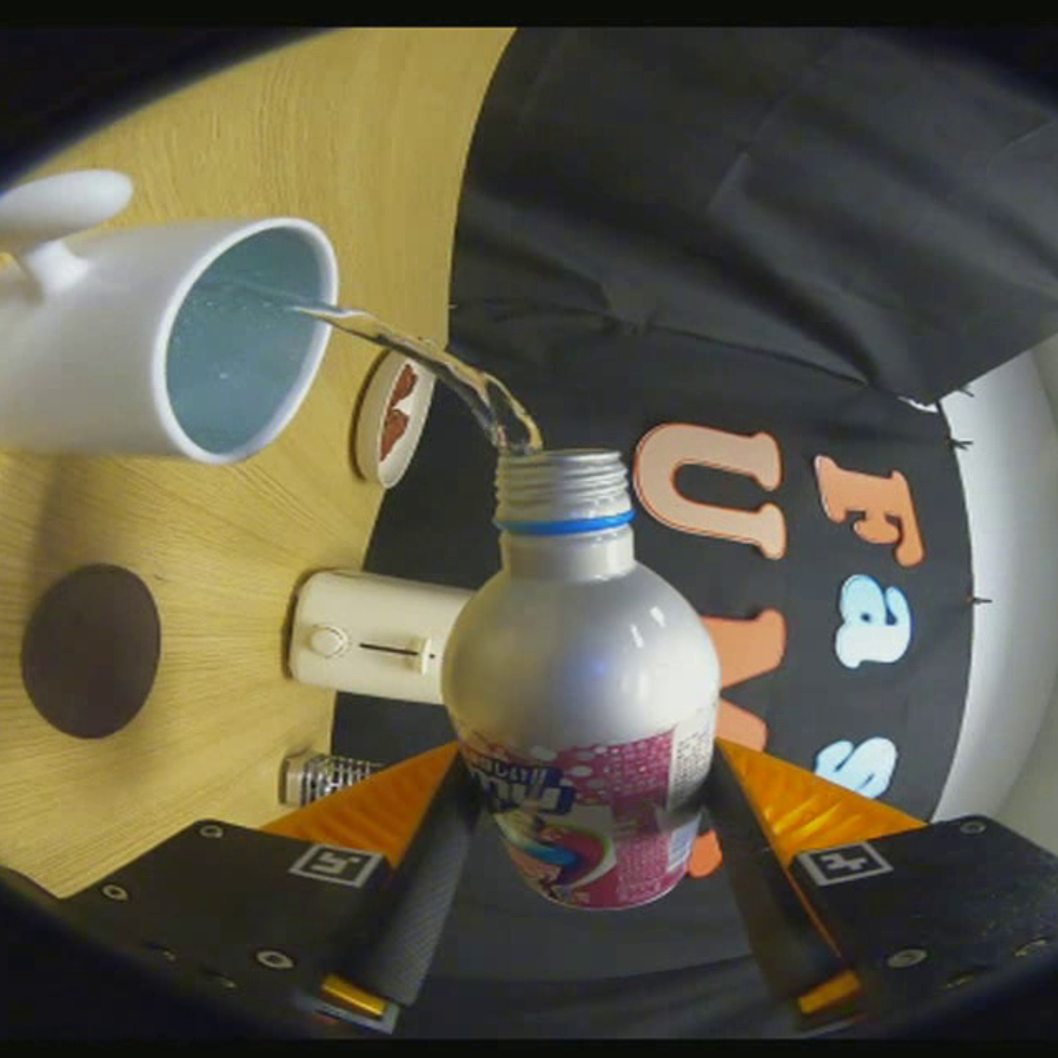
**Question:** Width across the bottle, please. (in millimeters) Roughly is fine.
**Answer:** Approximately 61 millimeters

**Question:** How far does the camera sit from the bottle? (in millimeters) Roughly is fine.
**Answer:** Approximately 103 millimeters

